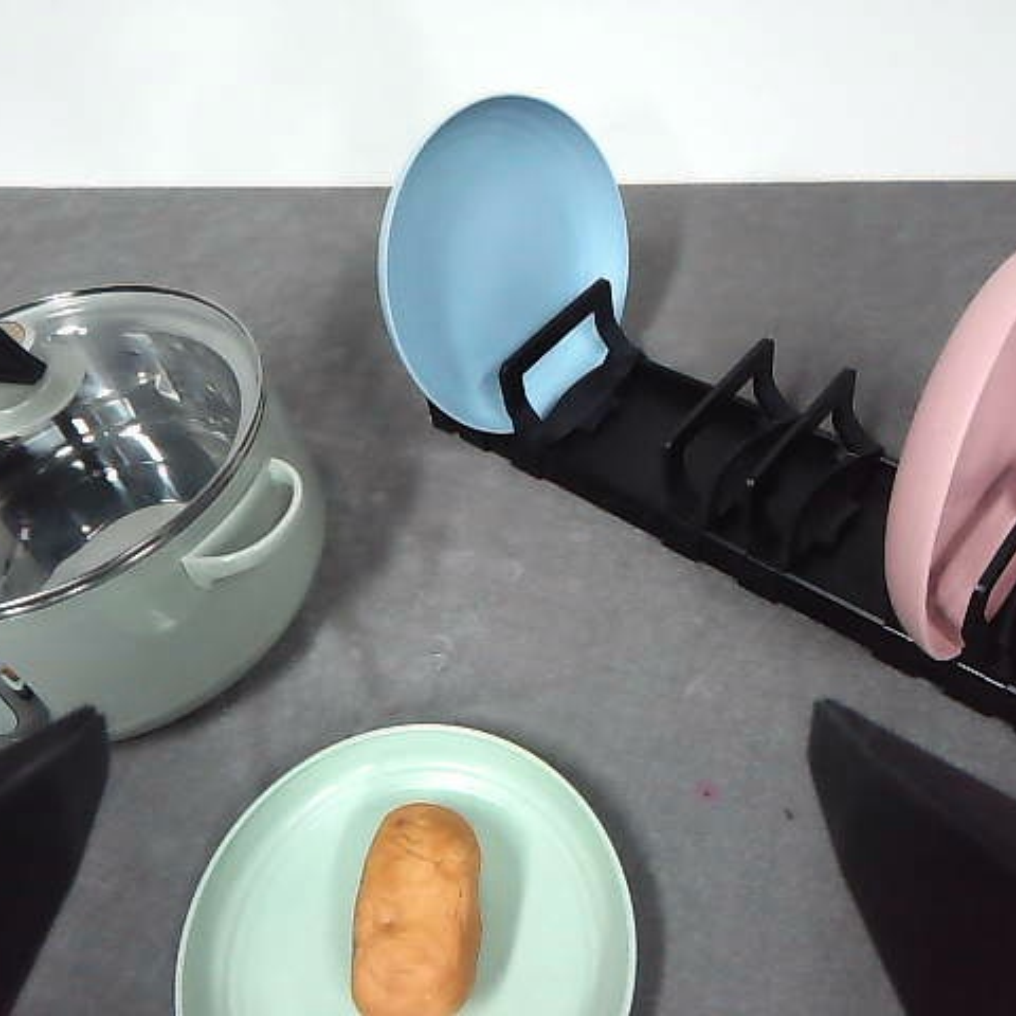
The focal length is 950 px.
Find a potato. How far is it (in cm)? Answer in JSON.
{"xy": [415, 900], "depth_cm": 39.3}
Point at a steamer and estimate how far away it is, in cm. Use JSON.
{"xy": [187, 614], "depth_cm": 46.8}
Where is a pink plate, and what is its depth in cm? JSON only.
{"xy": [1012, 424], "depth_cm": 48.5}
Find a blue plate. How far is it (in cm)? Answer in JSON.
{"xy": [494, 233], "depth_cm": 59.9}
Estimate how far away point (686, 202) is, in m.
0.787
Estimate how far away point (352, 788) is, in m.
0.477
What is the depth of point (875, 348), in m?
0.641
